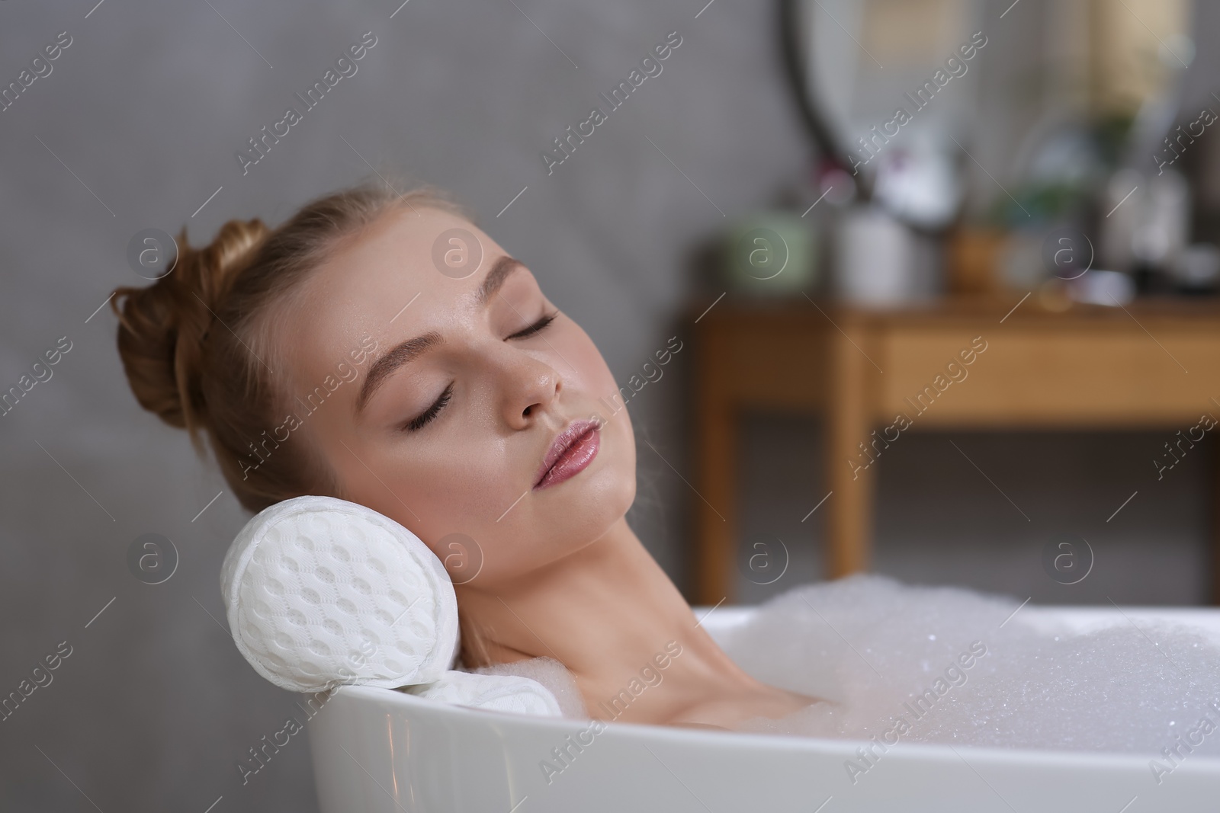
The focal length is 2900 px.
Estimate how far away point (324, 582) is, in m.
1.352
